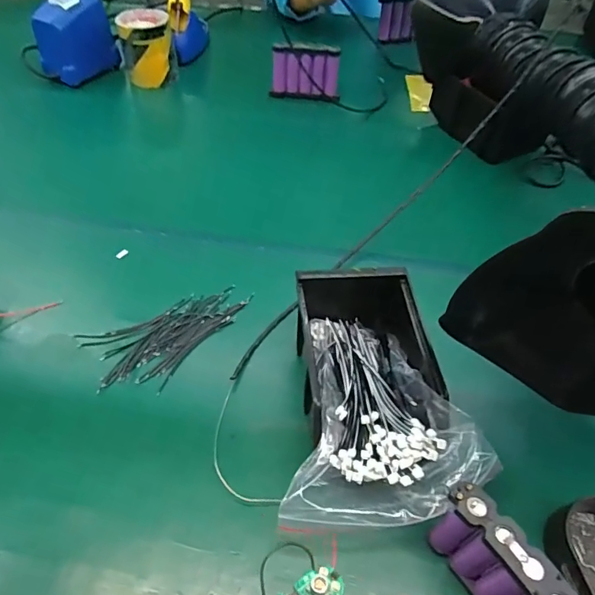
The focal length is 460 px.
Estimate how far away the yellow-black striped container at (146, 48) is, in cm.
79.7
